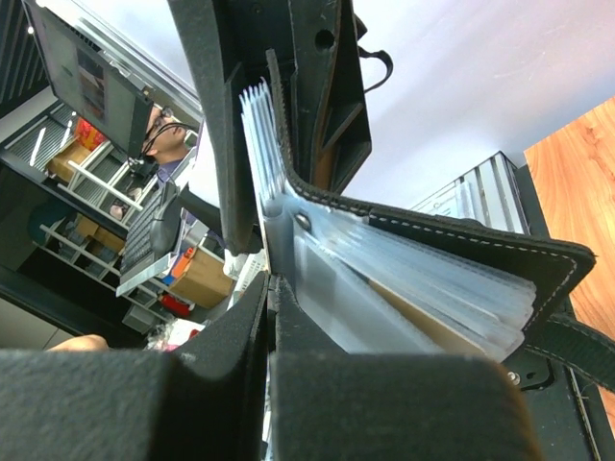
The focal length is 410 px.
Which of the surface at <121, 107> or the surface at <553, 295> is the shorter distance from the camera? The surface at <553, 295>
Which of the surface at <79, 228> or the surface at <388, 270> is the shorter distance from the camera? The surface at <388, 270>
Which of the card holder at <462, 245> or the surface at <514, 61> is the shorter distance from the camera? The card holder at <462, 245>
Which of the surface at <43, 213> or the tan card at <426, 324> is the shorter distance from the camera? The tan card at <426, 324>
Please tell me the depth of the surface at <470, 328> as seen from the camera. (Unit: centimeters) Around 11.9cm
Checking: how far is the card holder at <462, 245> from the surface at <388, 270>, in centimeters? Around 2.1cm
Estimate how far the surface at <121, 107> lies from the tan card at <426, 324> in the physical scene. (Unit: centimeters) Around 64.6cm
